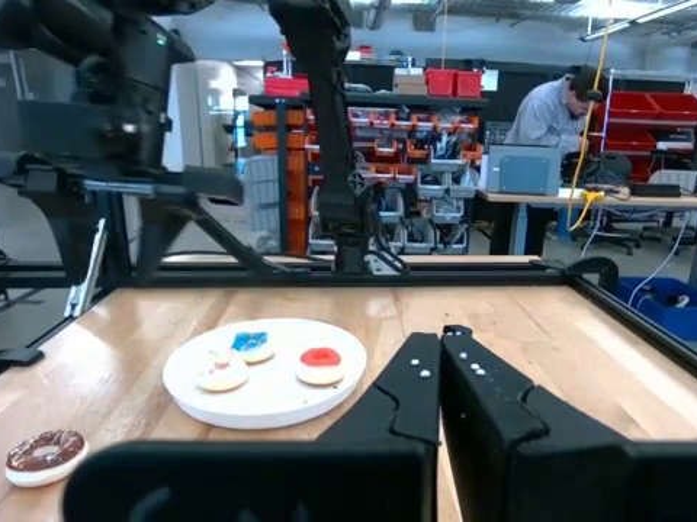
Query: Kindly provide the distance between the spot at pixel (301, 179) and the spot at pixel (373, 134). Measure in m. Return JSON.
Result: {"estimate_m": 0.48}
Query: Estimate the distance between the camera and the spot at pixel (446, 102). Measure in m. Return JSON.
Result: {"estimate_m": 2.37}
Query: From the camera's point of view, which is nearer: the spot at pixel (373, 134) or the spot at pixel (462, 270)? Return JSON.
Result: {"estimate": "spot at pixel (462, 270)"}
